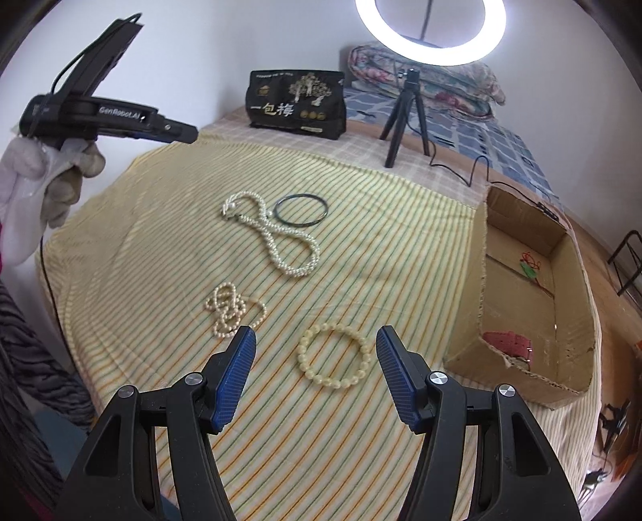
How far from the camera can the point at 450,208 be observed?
0.330m

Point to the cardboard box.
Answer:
(482, 305)

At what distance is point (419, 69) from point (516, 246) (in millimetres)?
995

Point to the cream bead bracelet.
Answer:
(334,356)

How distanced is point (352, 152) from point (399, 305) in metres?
0.332

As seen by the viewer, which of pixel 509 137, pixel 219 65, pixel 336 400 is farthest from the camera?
pixel 509 137

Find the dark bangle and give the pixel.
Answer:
(302,209)

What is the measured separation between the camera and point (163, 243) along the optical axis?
0.273 meters

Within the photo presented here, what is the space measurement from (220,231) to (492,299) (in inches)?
13.04

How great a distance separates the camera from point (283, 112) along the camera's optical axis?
468mm

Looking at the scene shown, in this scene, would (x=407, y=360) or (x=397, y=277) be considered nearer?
(x=407, y=360)

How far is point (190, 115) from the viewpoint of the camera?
490 millimetres

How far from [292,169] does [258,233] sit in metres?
0.151

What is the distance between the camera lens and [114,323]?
0.200 meters

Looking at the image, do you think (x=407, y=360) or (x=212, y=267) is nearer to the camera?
(x=407, y=360)

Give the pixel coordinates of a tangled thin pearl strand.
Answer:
[231,311]

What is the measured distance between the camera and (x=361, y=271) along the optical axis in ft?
0.828

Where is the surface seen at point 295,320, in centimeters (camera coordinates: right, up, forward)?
(-1.8, -4.8, 21.7)

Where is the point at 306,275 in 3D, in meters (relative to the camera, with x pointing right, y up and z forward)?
(-0.009, -0.009, 0.248)

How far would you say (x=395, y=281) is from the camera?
24.5 cm

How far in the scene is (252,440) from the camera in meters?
0.149

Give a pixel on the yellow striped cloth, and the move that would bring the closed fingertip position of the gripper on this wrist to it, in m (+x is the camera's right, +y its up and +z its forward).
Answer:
(401, 249), offset (0.098, 0.057, 0.143)
